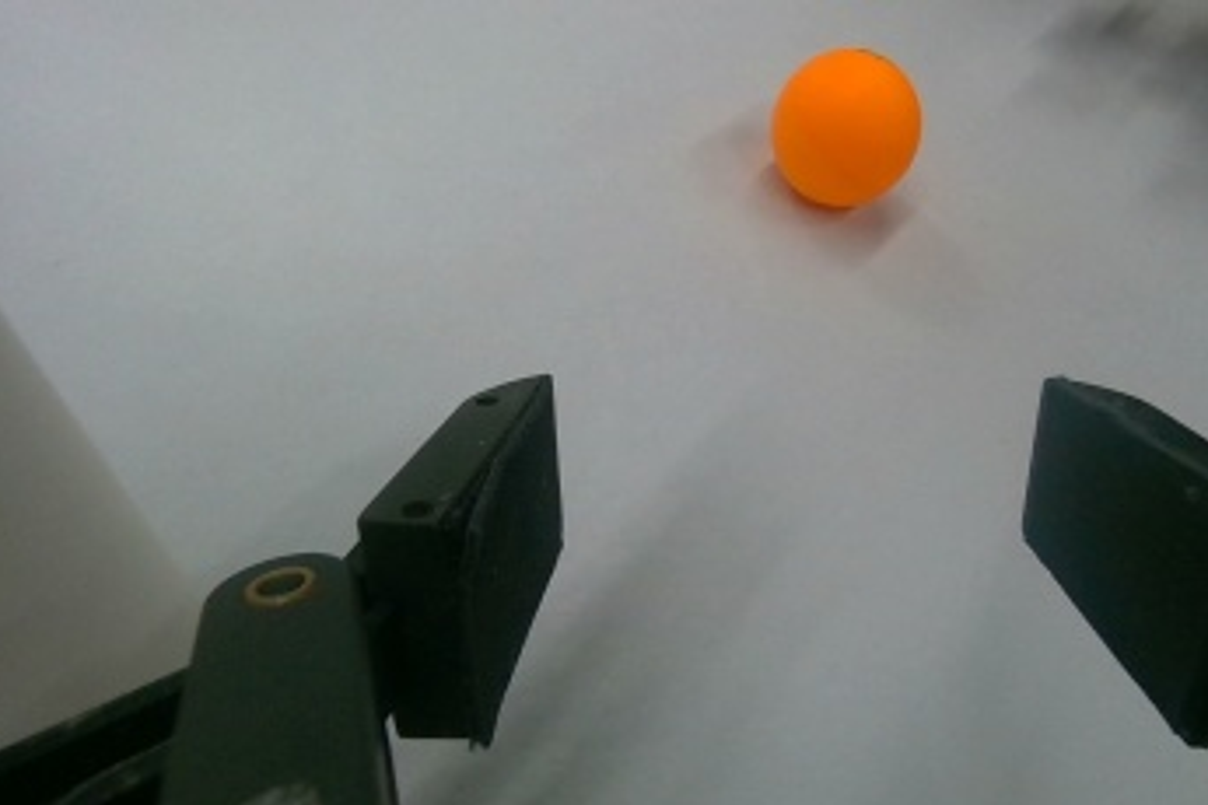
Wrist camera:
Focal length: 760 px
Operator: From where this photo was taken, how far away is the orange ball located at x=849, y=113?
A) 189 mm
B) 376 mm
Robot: A
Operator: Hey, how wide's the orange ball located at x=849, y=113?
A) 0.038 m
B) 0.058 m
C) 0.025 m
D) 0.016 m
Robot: A
